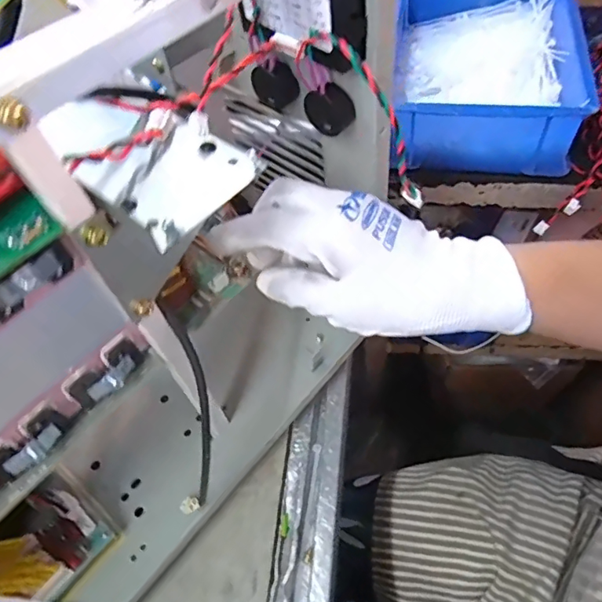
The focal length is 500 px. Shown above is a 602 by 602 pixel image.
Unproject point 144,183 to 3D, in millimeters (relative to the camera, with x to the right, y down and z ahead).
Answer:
(-72, -55, 235)

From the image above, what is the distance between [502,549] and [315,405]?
0.232 meters

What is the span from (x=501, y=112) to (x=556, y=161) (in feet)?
0.285

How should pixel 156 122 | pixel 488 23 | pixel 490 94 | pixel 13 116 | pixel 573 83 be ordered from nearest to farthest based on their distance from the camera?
pixel 13 116 < pixel 156 122 < pixel 573 83 < pixel 490 94 < pixel 488 23

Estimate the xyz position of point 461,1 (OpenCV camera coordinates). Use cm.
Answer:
(20.8, -38.8, 62.7)

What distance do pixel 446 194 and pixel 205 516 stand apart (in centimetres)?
39.3

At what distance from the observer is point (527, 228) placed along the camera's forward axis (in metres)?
0.790

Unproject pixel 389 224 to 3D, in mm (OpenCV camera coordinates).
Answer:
(47, -40, 257)

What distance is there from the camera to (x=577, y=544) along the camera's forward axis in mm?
442

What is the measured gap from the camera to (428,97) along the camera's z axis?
55.8 cm

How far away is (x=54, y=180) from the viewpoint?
17.9 centimetres

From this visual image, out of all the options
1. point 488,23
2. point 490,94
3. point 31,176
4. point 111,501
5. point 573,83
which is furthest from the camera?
point 488,23

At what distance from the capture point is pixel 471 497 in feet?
1.622

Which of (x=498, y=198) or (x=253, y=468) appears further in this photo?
(x=498, y=198)

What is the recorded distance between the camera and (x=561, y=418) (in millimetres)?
1076

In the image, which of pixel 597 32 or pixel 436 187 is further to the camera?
pixel 597 32

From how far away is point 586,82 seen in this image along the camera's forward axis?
459 millimetres

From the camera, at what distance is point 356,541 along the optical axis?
51.2cm

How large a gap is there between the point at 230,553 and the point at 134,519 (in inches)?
2.80

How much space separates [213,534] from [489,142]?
1.392 feet

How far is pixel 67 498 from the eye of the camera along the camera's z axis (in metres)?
0.348

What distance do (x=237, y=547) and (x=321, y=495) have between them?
6.8 centimetres
